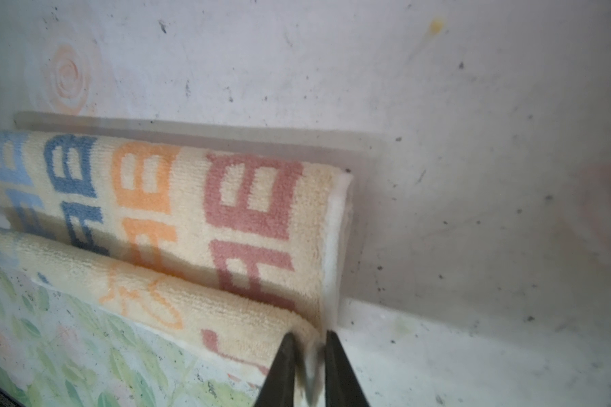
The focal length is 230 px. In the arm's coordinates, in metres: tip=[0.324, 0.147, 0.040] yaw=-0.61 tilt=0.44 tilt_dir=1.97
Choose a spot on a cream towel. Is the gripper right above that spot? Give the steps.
Cream towel: at (235, 222)
Spot straight below the gripper: (307, 346)
Gap right in the picture: about -0.033 m
Gap up in the picture: about 0.046 m
Picture right, in the arm's axes = (cos(yaw), sin(yaw)) = (cos(-0.61), sin(-0.61)) = (0.820, -0.573)
Picture up, in the arm's axes = (-sin(yaw), cos(yaw)) = (0.573, 0.820)
Move = gap right * picture right + gap up * picture up = -0.033 * (0.820, -0.573) + 0.046 * (0.573, 0.820) = (-0.001, 0.057) m
Target = tip + move = (0.324, 0.147) + (-0.001, 0.057) = (0.323, 0.204) m
Length of the move = sqrt((-0.001)^2 + 0.057^2) = 0.057 m
Lined up (within 0.02 m)? 0.057 >= 0.02, so no
